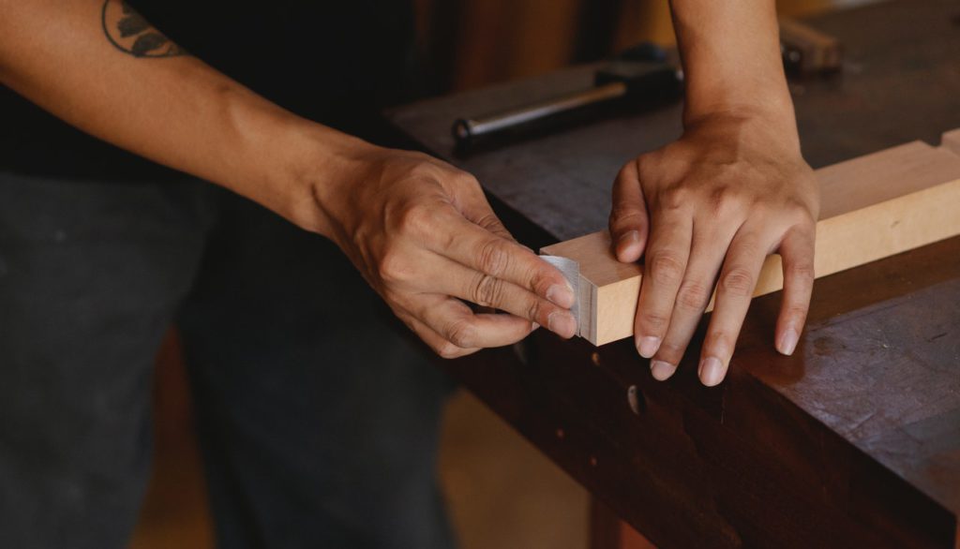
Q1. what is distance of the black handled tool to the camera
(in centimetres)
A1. 126.2

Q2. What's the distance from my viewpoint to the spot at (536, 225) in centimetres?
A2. 108.4

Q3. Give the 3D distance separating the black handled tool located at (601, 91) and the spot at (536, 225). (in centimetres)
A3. 21.5

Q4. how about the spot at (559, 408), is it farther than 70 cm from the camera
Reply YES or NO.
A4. YES

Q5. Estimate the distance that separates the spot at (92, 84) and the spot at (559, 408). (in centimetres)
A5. 37.6

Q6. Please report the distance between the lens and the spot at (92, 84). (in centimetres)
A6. 109.5

